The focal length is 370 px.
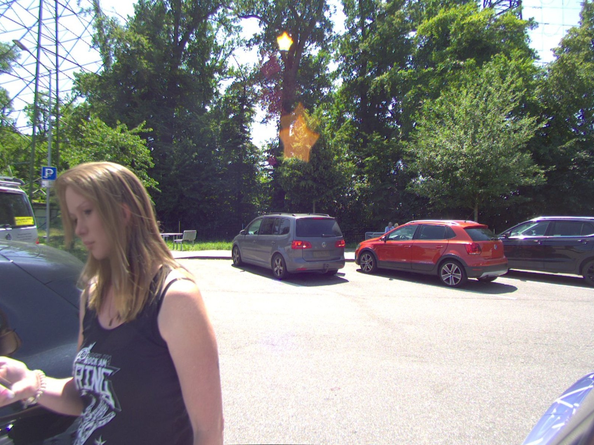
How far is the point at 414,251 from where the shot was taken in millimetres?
9335

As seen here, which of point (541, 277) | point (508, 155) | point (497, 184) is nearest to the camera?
point (541, 277)

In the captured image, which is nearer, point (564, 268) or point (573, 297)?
point (573, 297)

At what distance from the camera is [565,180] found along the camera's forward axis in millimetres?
20271

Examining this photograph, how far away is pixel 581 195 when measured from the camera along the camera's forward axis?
65.7 feet

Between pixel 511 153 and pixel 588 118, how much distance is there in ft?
30.0

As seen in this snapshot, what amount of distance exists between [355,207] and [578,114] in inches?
516

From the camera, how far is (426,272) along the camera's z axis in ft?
29.8

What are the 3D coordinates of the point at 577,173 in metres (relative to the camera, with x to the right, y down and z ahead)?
(14.52, -2.45, 20.14)

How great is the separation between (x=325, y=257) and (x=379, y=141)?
18.7 meters

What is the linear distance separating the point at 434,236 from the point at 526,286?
2142mm

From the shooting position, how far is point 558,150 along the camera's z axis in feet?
67.5

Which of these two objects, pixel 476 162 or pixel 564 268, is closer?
pixel 564 268

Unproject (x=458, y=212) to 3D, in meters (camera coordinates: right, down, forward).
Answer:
(9.91, -0.62, 23.37)

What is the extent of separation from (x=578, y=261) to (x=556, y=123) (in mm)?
17022

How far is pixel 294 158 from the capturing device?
18.8 meters

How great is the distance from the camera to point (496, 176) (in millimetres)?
16782

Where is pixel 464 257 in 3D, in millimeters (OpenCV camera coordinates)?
(3634, 727, 8250)

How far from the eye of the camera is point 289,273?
29.7 ft

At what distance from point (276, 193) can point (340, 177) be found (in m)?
9.28

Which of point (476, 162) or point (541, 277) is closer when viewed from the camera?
point (541, 277)

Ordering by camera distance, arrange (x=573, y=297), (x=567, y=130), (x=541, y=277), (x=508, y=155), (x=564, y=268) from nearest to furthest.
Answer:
1. (x=573, y=297)
2. (x=564, y=268)
3. (x=541, y=277)
4. (x=508, y=155)
5. (x=567, y=130)

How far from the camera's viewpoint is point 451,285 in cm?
853
